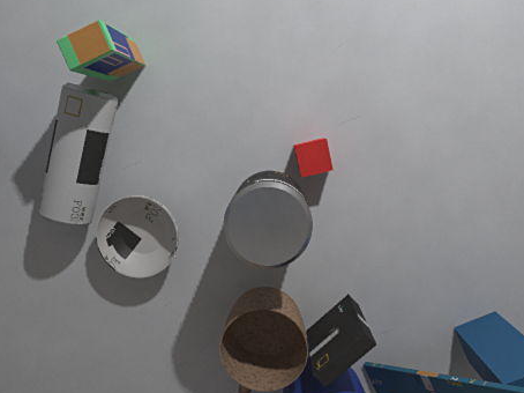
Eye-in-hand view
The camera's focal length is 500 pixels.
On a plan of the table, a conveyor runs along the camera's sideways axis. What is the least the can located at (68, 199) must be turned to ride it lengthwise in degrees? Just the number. 74
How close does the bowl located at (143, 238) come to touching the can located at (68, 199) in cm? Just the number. 0.7
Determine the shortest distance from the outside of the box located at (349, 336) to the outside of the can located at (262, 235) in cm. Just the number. 8.8
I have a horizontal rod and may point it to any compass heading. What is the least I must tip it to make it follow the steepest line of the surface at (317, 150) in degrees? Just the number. 0
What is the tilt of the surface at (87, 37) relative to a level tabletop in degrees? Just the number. 0
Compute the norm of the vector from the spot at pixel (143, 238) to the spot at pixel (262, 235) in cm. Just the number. 17.1
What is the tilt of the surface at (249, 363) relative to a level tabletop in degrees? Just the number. 87
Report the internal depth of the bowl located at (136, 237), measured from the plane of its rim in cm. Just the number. 2.6
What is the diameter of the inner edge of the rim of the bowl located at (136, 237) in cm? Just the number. 8.3
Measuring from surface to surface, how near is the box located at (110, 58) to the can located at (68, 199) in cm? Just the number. 1.1
